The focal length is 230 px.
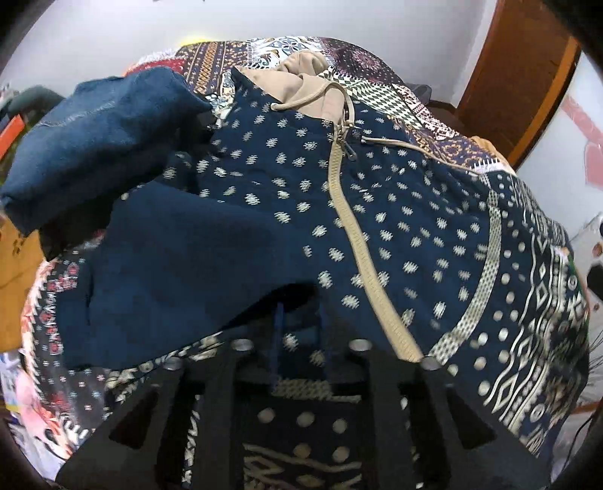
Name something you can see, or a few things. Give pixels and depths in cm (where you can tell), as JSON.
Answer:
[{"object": "tan zipper", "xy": [362, 241], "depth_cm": 19.4}, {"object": "plain navy sleeve", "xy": [181, 264]}]

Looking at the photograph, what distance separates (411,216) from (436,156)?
189mm

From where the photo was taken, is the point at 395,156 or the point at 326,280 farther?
the point at 395,156

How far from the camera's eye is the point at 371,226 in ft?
0.672

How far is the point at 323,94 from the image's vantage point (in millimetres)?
215

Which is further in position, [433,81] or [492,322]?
[433,81]

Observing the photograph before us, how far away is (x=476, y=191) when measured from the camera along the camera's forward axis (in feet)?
0.716

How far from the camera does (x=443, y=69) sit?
3.950ft

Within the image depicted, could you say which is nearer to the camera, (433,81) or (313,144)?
(313,144)

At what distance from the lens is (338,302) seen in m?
0.160

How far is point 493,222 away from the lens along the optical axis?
0.195 meters

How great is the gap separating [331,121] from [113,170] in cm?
21.0

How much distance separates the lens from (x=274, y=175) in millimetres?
211

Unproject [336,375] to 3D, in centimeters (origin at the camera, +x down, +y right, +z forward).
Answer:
(4.3, 1.2, 6.8)

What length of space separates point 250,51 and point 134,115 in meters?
0.446

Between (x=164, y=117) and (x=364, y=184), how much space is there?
0.656ft

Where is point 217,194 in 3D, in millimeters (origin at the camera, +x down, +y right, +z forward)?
(-44, -74, 192)

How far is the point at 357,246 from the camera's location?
0.190 meters
